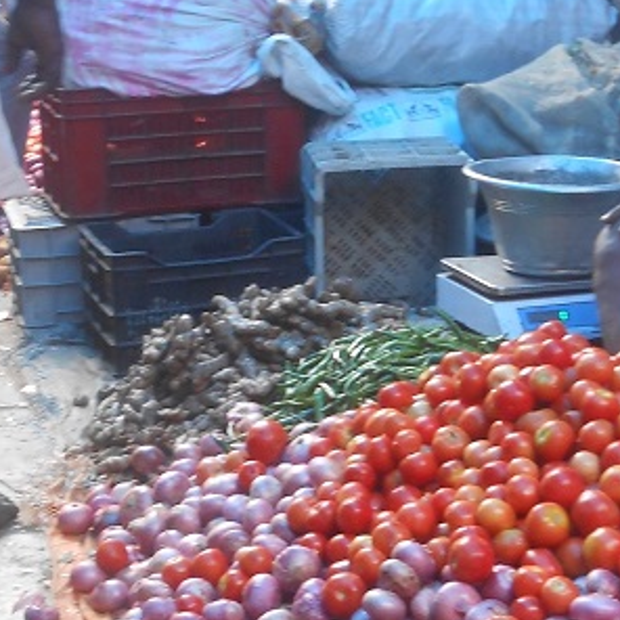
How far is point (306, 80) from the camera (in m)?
5.34
